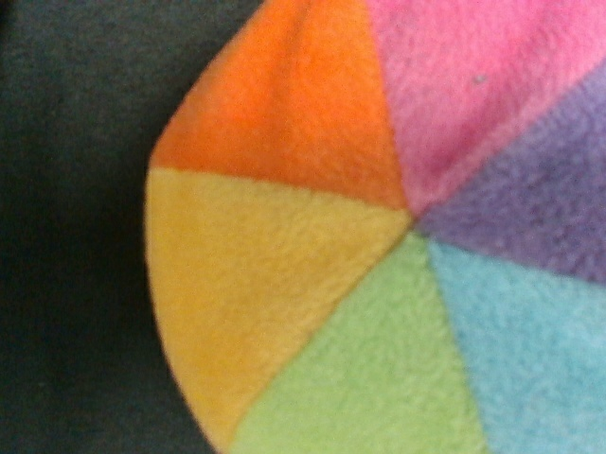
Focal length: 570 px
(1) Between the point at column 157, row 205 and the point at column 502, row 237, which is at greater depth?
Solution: The point at column 157, row 205.
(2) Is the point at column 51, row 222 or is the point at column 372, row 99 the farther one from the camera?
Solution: The point at column 51, row 222.
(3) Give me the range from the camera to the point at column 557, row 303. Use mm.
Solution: 62 mm.
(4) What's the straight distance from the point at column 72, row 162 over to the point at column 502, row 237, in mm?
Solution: 127 mm.
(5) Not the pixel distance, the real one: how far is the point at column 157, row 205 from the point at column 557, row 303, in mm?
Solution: 57 mm.
